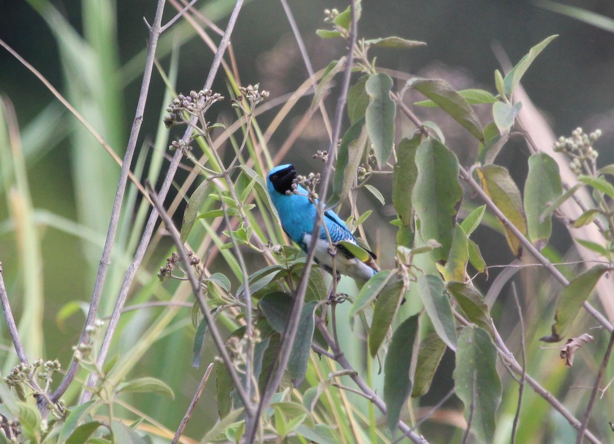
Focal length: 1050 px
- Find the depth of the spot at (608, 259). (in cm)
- 95.1 centimetres.
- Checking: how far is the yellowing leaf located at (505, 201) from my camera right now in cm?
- 106.1 centimetres.
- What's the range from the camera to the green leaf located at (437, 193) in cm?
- 97.5 centimetres.
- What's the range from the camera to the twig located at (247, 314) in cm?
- 85.9 centimetres.
